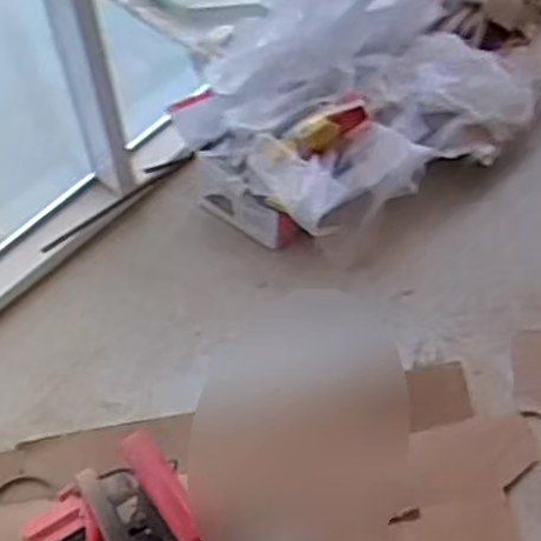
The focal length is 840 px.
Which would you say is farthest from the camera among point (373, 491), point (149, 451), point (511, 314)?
point (511, 314)

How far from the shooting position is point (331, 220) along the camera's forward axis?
145.5 centimetres

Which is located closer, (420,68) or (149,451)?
(149,451)

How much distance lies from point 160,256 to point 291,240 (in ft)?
0.800

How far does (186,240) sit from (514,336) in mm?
610

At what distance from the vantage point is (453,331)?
1.476 metres

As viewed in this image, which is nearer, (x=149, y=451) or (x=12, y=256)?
(x=149, y=451)

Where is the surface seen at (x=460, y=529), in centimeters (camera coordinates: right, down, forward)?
(29.8, 40.8, 132.3)

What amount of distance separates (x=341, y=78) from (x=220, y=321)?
0.493 meters

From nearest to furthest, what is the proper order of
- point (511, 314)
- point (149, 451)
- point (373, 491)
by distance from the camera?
point (149, 451), point (373, 491), point (511, 314)

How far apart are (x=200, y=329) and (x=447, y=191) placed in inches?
20.24

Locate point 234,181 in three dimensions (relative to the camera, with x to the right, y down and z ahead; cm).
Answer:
(-6.7, -16.4, 156.2)

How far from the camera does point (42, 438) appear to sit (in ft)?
4.677

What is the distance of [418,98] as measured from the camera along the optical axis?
5.020 feet

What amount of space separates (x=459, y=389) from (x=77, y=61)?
0.866m

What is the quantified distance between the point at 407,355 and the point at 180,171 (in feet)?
1.737

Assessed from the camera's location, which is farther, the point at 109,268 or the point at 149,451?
the point at 109,268

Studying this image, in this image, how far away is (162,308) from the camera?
1.550 m

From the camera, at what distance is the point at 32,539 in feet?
3.853

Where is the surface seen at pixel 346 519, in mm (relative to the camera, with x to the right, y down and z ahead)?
(119, 391, 1313)

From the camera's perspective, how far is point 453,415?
1.410 metres

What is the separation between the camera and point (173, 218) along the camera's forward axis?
157.4 cm

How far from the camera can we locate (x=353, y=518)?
131.8cm
